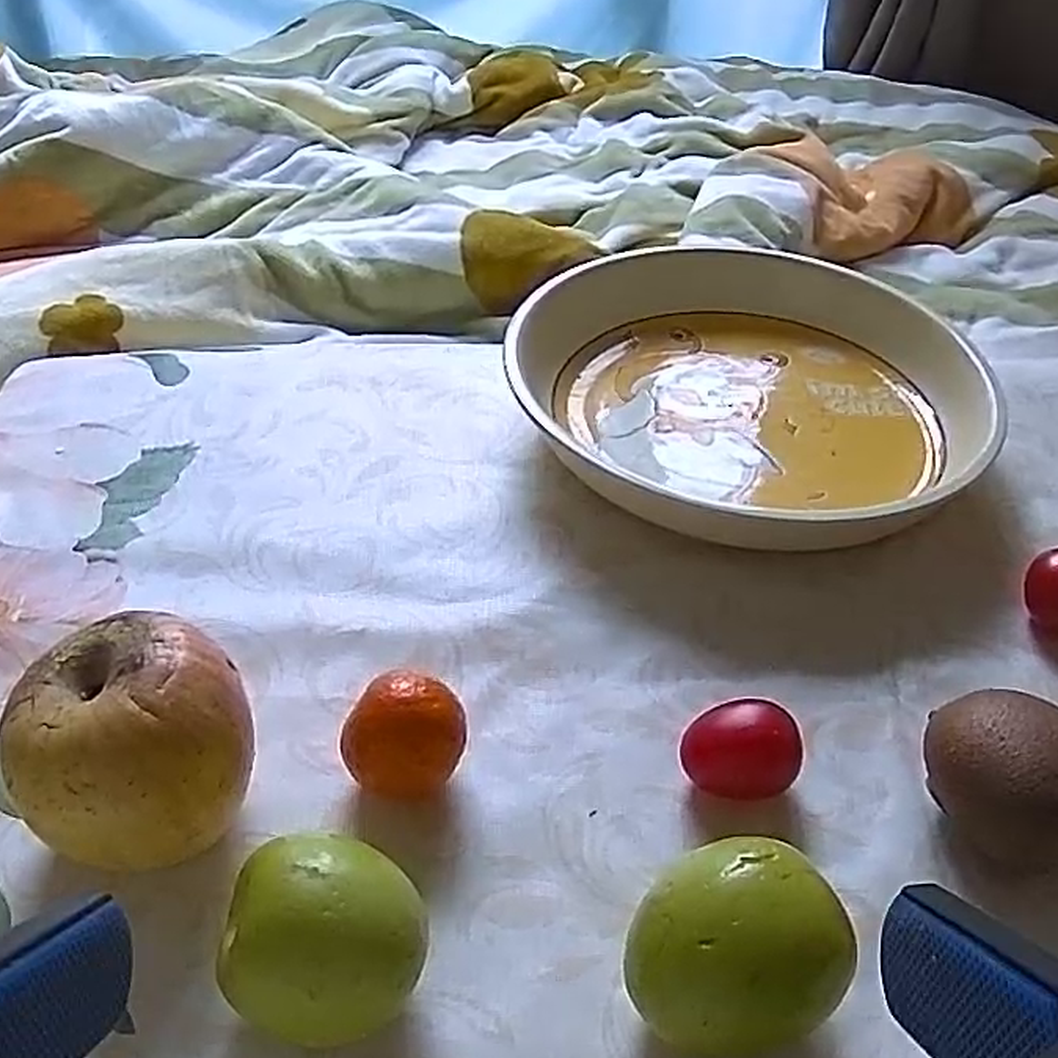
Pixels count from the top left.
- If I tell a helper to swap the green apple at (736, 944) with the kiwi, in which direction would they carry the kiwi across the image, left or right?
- left
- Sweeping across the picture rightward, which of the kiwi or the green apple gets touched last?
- the kiwi
